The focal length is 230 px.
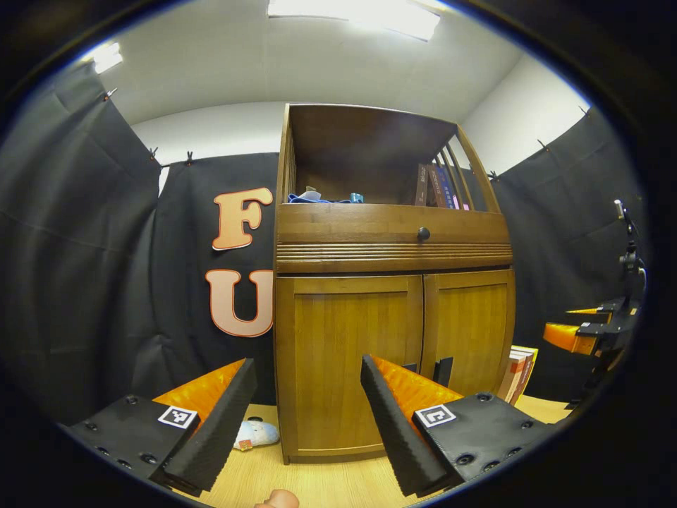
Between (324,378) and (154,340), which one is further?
(154,340)

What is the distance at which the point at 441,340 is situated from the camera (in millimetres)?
396

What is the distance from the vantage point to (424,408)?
75 millimetres

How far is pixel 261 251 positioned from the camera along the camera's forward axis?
87.7 centimetres

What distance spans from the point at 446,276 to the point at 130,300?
100.3 cm

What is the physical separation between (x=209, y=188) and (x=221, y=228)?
0.871 ft

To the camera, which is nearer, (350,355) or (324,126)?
(350,355)

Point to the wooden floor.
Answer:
(324, 483)

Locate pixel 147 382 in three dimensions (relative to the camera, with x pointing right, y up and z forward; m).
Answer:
(-0.711, -0.574, 0.492)

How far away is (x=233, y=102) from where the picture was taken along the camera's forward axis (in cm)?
177.7

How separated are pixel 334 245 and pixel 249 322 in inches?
24.60

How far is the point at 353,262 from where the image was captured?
40.1 centimetres

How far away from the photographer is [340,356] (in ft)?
1.21

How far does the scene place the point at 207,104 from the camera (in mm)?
1727

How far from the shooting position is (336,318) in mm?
381

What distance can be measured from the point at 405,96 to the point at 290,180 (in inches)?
83.19

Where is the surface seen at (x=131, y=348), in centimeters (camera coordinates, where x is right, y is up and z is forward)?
(-73.8, -39.9, 48.8)

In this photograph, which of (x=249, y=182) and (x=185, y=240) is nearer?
(x=185, y=240)
